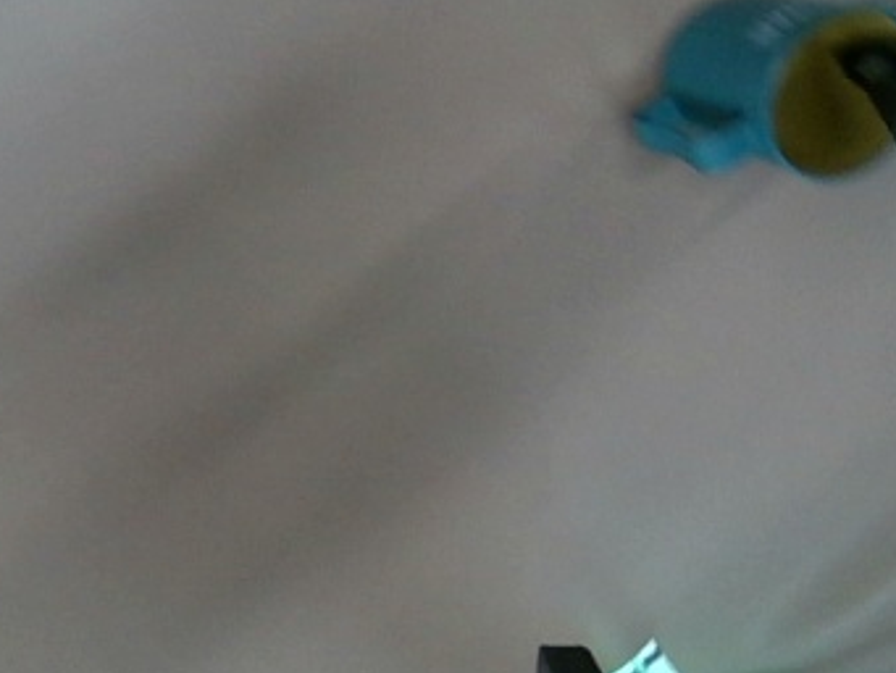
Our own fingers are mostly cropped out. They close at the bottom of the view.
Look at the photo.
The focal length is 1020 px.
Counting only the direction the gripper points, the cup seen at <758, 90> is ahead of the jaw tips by 30 cm.
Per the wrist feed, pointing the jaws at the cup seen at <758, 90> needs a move up.
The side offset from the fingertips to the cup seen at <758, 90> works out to 21 cm to the right.
